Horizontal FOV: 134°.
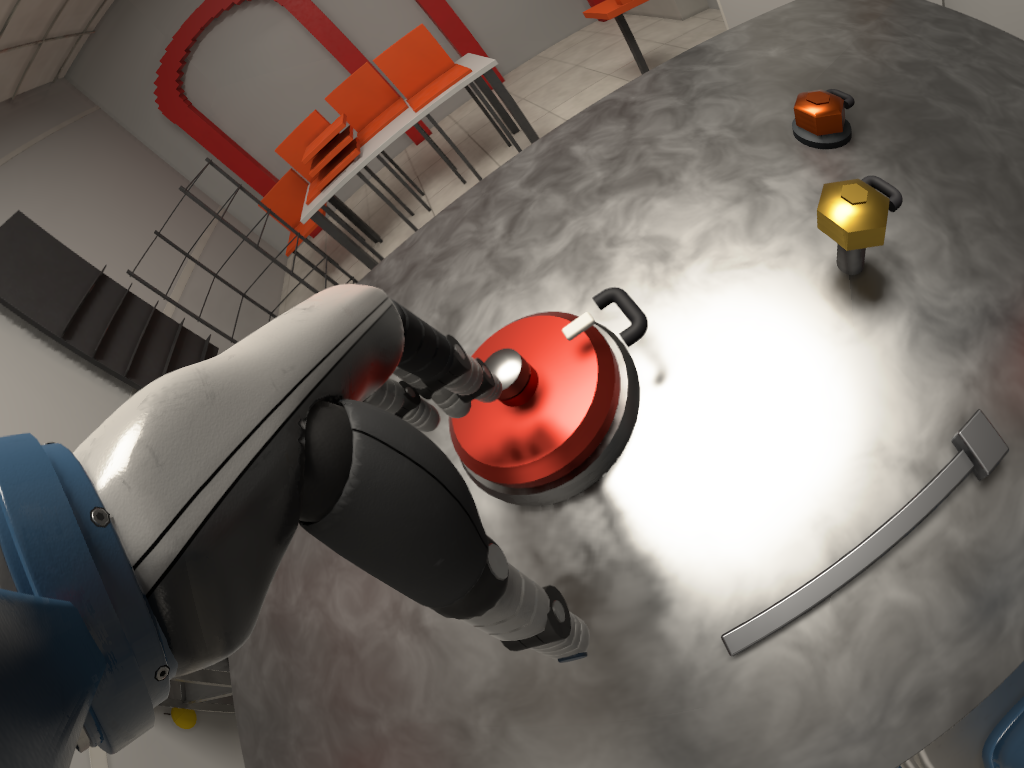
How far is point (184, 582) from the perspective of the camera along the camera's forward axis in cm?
5.5

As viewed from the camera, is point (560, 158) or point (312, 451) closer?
point (312, 451)

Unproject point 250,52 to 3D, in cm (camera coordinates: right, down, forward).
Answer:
(-212.9, -269.9, 237.6)

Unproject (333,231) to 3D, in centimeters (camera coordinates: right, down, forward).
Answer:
(-97.9, -83.7, 216.3)

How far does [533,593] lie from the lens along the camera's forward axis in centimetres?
14.8

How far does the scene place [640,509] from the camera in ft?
0.923

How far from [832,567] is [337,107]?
2.895 metres

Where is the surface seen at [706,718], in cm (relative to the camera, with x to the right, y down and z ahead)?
(11.7, 20.2, 19.1)

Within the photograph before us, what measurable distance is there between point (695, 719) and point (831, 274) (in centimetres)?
33.0

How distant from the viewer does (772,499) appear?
236 mm

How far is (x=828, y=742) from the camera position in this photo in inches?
5.61

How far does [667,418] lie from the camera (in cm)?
30.1

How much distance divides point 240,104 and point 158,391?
13.642ft

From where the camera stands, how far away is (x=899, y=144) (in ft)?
0.876

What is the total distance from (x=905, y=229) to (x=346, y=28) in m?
3.970

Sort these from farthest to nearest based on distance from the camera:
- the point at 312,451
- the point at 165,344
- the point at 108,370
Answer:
the point at 165,344 > the point at 108,370 > the point at 312,451

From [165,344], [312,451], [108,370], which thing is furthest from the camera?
[165,344]

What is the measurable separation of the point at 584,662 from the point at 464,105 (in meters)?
4.124

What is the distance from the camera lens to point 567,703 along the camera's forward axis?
0.239m

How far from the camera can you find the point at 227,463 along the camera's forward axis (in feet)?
0.231

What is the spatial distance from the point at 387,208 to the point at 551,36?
225.9 cm

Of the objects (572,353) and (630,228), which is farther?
(630,228)

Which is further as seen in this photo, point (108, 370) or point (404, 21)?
point (404, 21)
